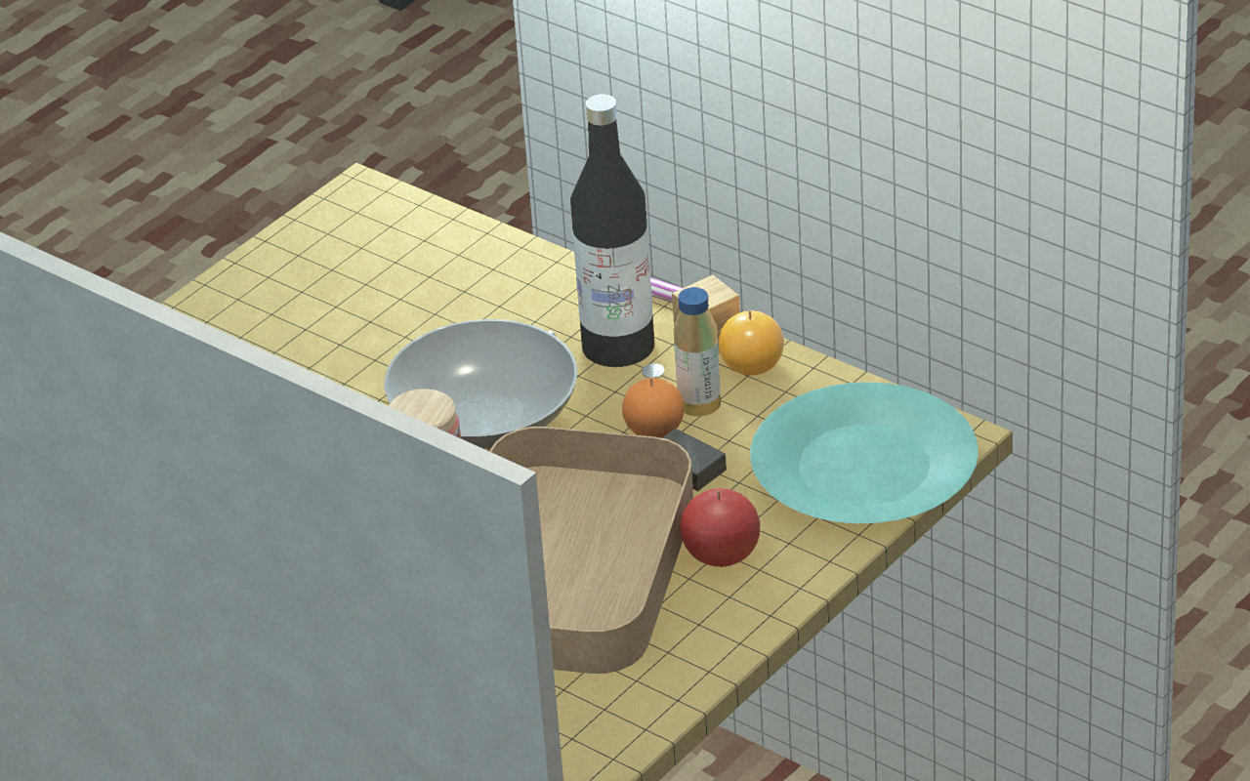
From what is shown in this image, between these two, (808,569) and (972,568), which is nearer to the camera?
(808,569)

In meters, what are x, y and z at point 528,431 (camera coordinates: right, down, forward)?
(-0.095, 0.041, 3.914)

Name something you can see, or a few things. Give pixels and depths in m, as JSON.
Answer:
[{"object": "plate", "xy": [863, 452], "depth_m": 3.927}, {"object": "coin", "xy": [652, 371], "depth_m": 4.057}]

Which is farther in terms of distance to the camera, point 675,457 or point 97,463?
point 675,457

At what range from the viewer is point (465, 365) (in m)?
4.061

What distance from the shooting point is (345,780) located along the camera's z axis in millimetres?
3643

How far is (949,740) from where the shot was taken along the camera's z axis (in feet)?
15.594

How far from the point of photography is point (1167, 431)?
4.242m

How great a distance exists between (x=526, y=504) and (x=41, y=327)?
22.39 inches

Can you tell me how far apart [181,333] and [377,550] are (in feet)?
0.837

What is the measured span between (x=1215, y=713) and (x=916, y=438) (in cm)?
120.9

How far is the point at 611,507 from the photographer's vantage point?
12.739 feet

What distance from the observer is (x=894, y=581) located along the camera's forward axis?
466.3 cm

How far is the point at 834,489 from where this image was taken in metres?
3.883

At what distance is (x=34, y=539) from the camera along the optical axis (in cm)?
377.1

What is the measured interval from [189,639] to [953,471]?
0.770m

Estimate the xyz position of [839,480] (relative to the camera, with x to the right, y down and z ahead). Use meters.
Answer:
(0.212, 0.089, 3.894)

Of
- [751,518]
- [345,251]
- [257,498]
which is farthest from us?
[345,251]
